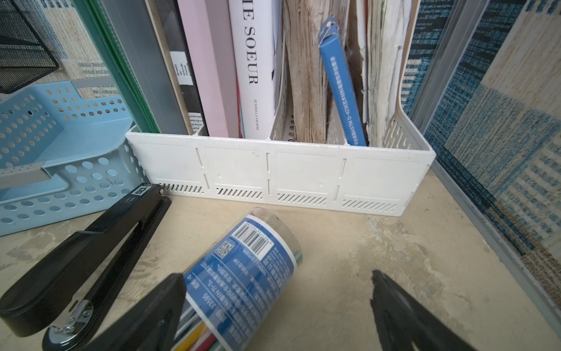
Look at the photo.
[request] Tell me if the spot seen at x=243, y=273 is nearer to the camera than 30 cm. Return a boolean.
[reply] true
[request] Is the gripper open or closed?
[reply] It is open.
[request] Is the white file organizer seen at x=273, y=179 nearer to the point the photo was taken from than the black stapler seen at x=91, y=252? Return a boolean.
[reply] false
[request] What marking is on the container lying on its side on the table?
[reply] It has a barcode and white printed text on a blue background.
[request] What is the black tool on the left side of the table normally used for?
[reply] It is a stapler, used for fastening sheets of paper together.
[request] Camera distance of the spot at x=185, y=167 in centimeters? Answer in a sentence.
[reply] It's about 24.1 cm away.
